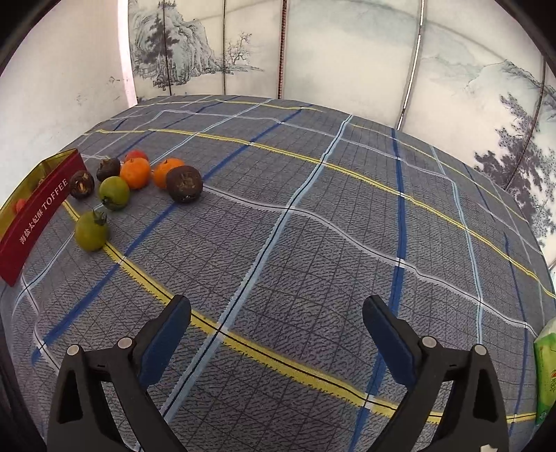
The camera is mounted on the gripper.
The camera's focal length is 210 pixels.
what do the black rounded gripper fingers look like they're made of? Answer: rubber or soft plastic
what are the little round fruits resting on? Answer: they're on a dark plaid cloth with blue and yellow lines.
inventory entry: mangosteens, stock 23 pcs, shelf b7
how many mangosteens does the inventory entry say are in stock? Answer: the entry lists 23 pcs in stock.
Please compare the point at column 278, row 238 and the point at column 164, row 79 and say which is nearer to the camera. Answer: The point at column 278, row 238
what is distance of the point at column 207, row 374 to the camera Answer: 98 millimetres
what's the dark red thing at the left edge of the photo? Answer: an open box or tray
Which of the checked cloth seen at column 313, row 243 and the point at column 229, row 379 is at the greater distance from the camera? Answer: The checked cloth seen at column 313, row 243
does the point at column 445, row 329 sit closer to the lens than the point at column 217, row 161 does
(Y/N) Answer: Y
